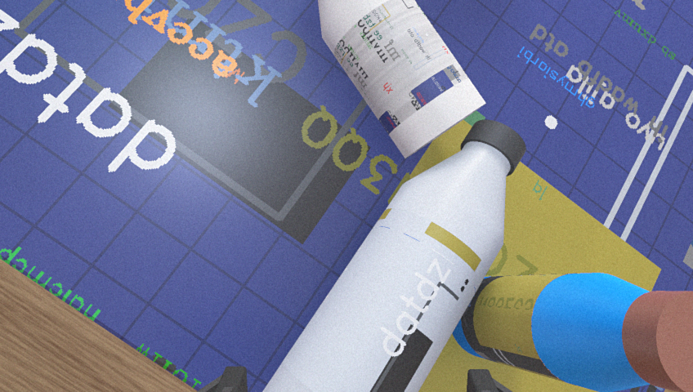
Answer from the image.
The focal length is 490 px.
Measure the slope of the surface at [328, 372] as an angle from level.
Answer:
around 32°
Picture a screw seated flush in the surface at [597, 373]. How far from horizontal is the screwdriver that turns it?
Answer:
around 19°
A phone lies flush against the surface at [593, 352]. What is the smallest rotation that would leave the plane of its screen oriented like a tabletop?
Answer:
around 72°
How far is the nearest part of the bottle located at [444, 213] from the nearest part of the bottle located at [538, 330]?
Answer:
around 5 mm
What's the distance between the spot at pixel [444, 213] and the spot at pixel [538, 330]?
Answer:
around 60 mm
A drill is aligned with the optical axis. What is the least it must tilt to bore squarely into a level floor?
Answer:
around 16°
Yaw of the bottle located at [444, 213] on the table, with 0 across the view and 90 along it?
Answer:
around 55°
